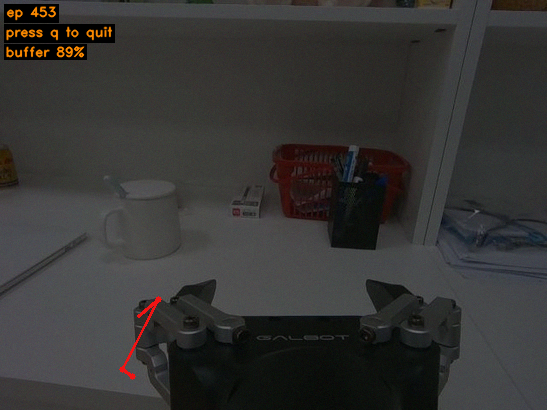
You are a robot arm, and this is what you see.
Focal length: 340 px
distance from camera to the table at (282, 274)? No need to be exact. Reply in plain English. Depth: 18 in.
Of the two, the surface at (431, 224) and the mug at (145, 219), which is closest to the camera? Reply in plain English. The closer one is the mug at (145, 219).
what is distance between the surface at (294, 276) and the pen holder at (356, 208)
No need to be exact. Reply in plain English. Looks like 6 in.
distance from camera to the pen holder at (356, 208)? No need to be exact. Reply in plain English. It's 20 in away.
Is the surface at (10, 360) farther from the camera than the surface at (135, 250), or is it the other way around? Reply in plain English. Looks like the surface at (135, 250).
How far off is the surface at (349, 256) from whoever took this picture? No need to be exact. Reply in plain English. I'd estimate 20 in.
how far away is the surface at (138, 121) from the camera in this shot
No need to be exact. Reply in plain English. I'd say 31 in.
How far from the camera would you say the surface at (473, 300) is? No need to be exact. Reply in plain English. I'd say 17 in.
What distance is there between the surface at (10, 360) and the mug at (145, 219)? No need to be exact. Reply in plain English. Roughly 8 in.
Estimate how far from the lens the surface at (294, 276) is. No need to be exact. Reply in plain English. The depth is 18 in.
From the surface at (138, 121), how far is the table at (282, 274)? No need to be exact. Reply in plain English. They're about 22 in apart.
